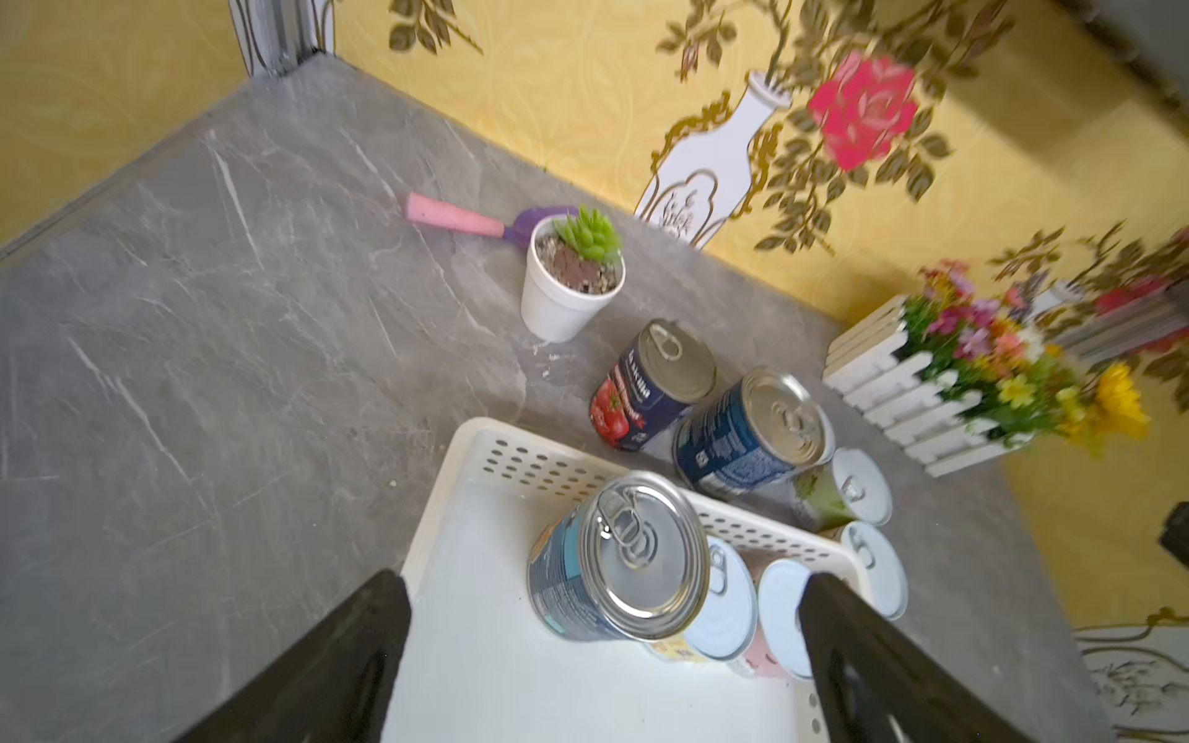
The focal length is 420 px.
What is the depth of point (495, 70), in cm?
50.7
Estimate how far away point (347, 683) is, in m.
0.078
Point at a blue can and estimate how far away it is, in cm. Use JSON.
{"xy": [618, 558], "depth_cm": 23.4}
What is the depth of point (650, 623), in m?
0.224
